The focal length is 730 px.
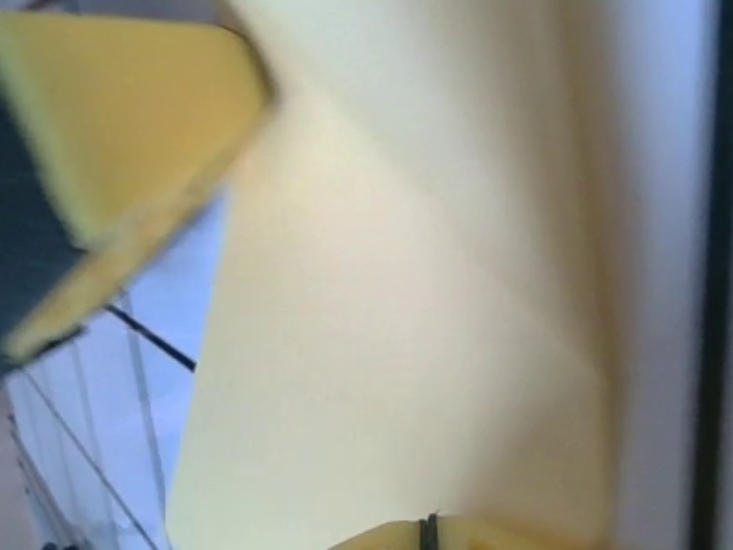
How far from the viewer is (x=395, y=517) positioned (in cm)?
12.0

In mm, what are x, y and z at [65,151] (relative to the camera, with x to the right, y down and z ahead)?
(-42, -17, 106)

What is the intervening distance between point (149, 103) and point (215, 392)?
0.088m

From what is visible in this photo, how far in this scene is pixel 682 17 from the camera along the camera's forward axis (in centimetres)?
6.2

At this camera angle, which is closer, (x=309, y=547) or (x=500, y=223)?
(x=500, y=223)

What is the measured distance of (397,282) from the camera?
10.7 cm

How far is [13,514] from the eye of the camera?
66.7 centimetres

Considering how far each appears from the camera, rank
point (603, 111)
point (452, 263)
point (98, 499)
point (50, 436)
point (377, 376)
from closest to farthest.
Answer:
point (603, 111), point (452, 263), point (377, 376), point (98, 499), point (50, 436)

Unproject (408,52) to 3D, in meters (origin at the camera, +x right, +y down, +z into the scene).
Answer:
(0.006, -0.028, 0.093)

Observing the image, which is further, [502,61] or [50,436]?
[50,436]

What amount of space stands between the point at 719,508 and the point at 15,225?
98 millimetres

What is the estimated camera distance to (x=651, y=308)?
0.232 feet

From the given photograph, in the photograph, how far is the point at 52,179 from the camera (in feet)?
0.347

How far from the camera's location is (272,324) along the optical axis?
0.479ft

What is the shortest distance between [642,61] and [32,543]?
75.1 centimetres

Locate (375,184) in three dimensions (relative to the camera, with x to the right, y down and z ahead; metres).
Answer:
(0.002, -0.013, 0.107)

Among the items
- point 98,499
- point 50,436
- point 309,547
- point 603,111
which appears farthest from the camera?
point 50,436

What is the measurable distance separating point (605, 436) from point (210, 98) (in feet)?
0.260

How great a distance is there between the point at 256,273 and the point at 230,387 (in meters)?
0.037

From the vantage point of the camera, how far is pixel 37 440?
513 millimetres

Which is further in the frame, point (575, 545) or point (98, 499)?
point (98, 499)

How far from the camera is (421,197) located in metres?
0.098

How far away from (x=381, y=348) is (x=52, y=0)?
7.08 inches
